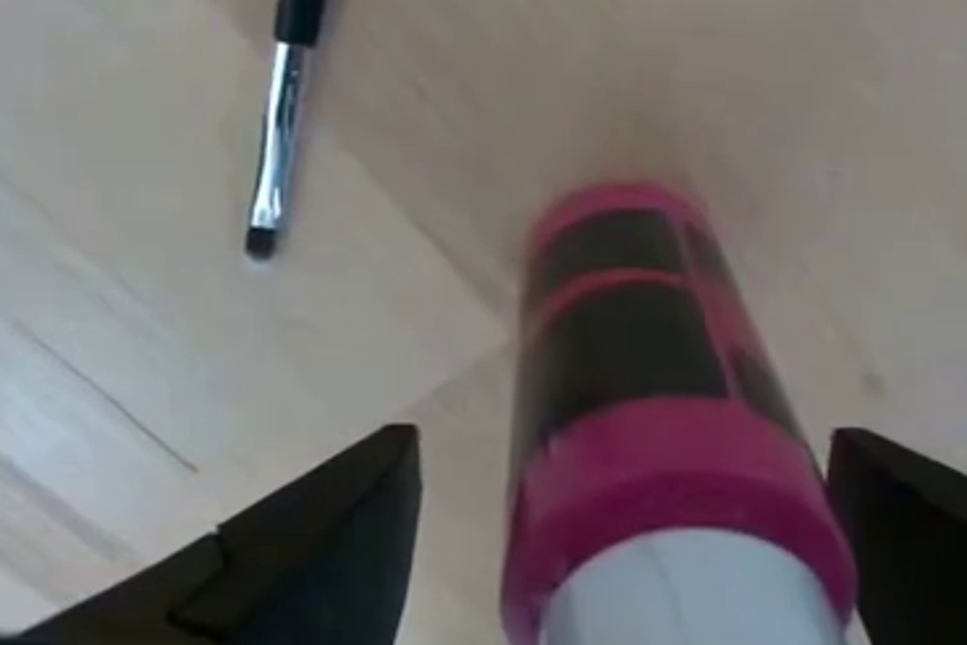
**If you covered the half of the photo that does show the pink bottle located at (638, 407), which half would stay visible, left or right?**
Left.

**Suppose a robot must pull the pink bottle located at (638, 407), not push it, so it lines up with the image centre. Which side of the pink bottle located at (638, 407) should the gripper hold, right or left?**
Left.

